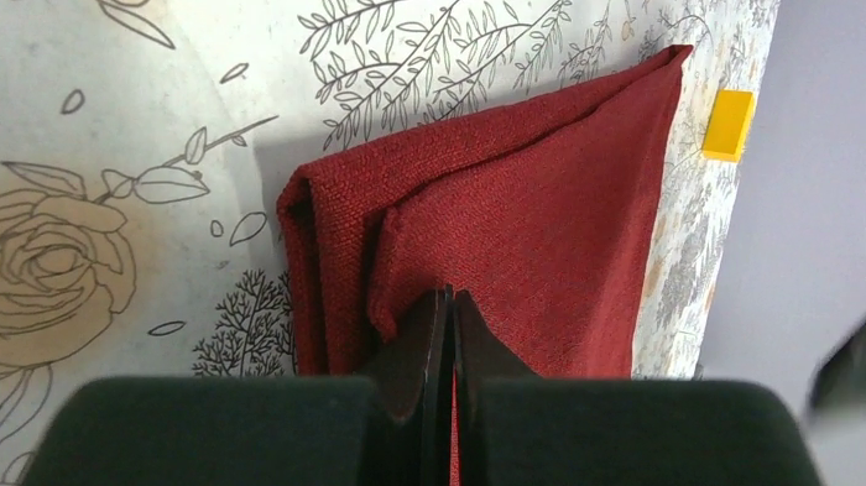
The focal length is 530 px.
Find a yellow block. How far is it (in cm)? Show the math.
Position in the image: (736, 102)
Endpoints: (720, 158), (738, 90)
Apparent span = √((738 - 720)² + (158 - 90)²) = 70 px
Physical span ≈ 5.4 cm
Depth = focal length × physical span / apparent span = 530 × 5.4 / 70 = 40.9 cm
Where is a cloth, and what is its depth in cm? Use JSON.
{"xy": [495, 203], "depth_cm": 15.9}
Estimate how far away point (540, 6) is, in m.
0.17
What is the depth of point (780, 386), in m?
0.73
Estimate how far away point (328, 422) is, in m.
0.03
